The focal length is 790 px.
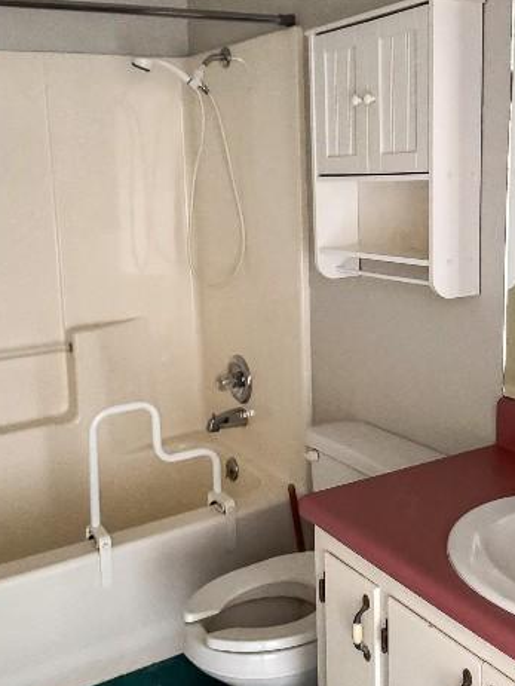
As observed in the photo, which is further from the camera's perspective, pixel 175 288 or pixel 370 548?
pixel 175 288

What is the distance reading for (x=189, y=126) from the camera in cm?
304

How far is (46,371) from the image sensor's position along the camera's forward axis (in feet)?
9.75

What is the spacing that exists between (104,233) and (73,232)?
12 centimetres

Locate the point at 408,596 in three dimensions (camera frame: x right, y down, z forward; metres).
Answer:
(0.26, 0.44, 1.40)

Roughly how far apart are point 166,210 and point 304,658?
1793mm

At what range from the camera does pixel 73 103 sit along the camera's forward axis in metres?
2.86

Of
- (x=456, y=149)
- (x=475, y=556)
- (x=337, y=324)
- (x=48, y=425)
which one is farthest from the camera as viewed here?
(x=48, y=425)

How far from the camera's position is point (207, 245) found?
305 cm

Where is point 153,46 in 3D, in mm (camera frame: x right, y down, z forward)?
(-403, -1149, 3041)

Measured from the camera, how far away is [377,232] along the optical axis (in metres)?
2.17

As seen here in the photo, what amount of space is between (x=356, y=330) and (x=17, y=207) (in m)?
1.33

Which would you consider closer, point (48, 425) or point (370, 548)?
point (370, 548)

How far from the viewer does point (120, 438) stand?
9.92ft

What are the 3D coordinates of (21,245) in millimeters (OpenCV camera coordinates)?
(-841, -350, 2861)

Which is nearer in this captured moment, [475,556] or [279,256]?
[475,556]

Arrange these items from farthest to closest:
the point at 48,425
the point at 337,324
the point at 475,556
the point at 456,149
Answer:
the point at 48,425
the point at 337,324
the point at 456,149
the point at 475,556

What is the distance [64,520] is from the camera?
296 centimetres

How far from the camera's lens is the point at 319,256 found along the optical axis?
2203mm

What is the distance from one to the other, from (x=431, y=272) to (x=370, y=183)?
42cm

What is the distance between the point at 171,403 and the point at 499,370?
1.63 m

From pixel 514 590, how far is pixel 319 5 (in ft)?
5.73

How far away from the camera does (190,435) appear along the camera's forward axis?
10.6 feet
